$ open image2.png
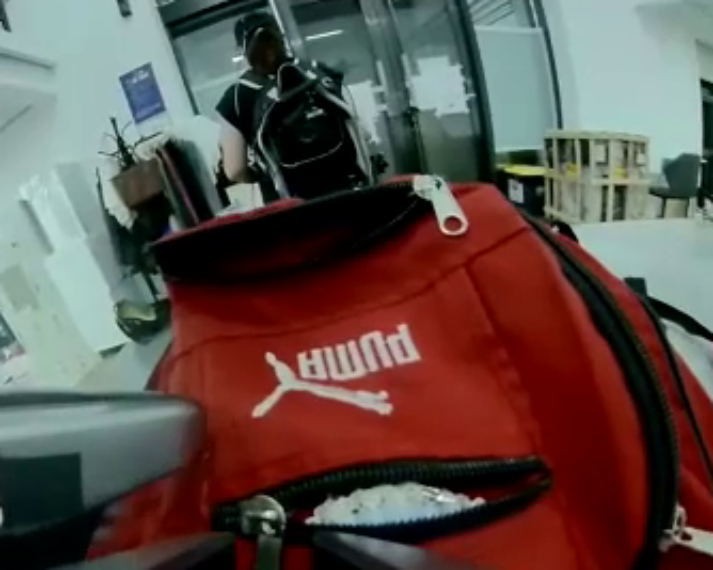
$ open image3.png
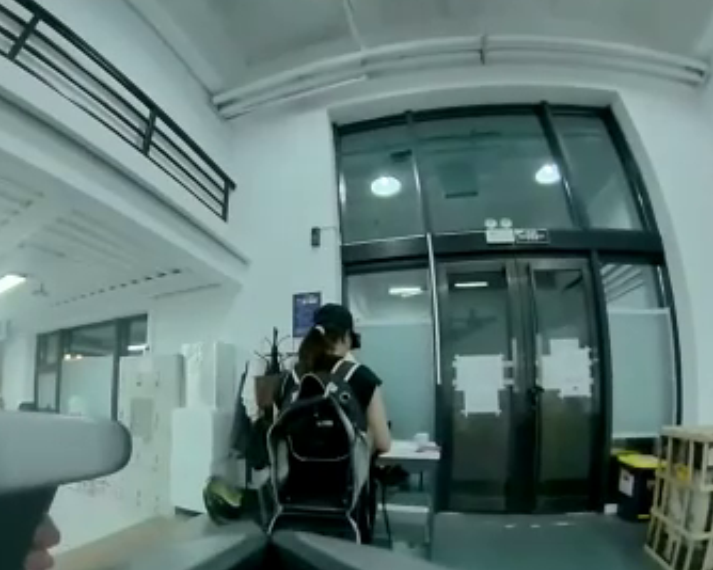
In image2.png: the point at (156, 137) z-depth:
2.2 metres
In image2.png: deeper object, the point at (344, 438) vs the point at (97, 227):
the point at (97, 227)
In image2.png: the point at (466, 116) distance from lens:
3.1 metres
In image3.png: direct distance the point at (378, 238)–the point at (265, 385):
2.0 metres
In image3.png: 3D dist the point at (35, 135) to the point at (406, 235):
3.2 metres
